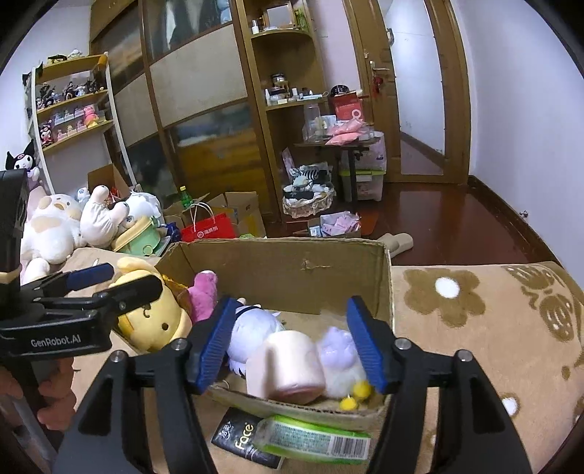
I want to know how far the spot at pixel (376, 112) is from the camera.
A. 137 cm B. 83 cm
A
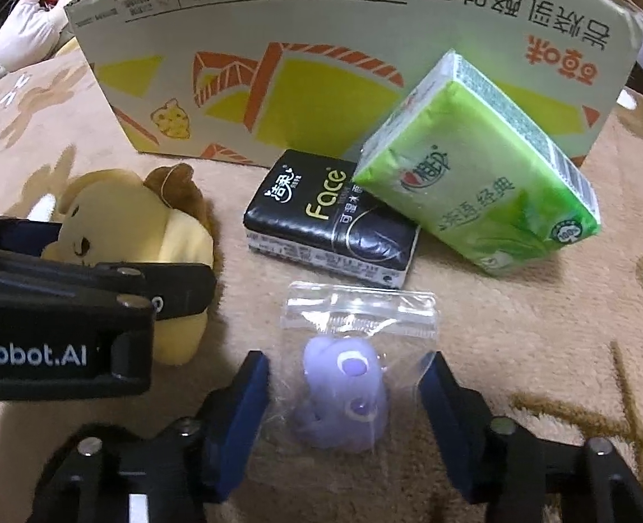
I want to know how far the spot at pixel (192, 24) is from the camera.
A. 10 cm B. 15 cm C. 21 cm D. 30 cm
A
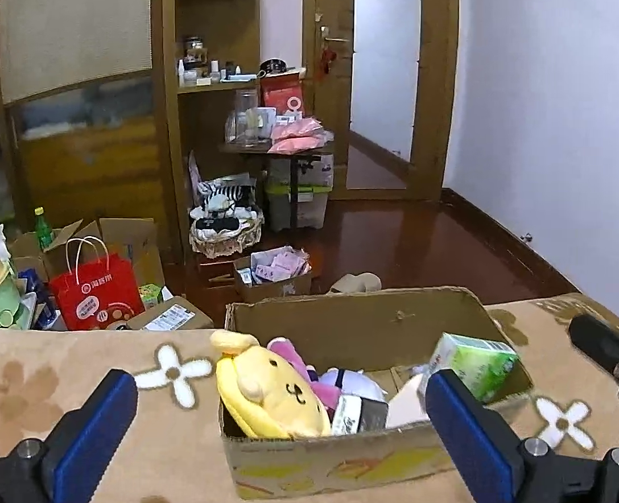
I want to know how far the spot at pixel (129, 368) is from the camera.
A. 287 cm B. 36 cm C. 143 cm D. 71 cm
B
